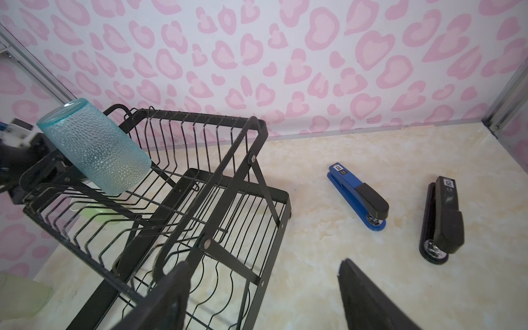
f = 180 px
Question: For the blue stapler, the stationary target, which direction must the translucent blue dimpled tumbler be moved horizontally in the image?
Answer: right

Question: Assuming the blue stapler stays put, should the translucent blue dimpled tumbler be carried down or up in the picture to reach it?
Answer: down

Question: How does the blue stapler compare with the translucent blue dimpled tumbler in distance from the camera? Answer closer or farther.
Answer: farther

